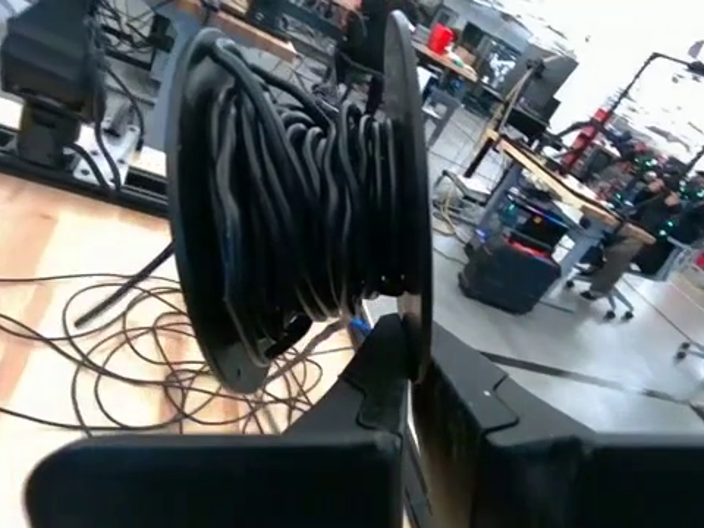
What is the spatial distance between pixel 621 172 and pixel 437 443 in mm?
3678

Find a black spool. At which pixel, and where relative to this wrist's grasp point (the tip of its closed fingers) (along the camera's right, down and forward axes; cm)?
(297, 206), offset (-2.3, -2.9, -1.5)

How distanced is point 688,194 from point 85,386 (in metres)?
3.621

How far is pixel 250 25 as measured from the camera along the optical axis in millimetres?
1791

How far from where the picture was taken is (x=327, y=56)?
3.622 m

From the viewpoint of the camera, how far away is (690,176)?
3027mm

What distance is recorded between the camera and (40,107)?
1.612ft

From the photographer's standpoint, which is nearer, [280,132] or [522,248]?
[280,132]

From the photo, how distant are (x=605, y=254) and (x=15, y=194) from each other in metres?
3.408

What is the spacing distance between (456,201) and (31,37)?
3574 mm

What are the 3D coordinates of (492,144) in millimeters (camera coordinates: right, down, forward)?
(1030, -880, 3444)

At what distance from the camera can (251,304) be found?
9.9 cm

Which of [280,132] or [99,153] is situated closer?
[280,132]

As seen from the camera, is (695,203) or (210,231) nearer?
(210,231)

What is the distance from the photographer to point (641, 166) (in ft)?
10.298

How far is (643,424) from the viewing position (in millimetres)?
2478

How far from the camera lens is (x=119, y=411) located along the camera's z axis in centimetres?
35.0

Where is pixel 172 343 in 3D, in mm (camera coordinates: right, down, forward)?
(-161, 71, 425)
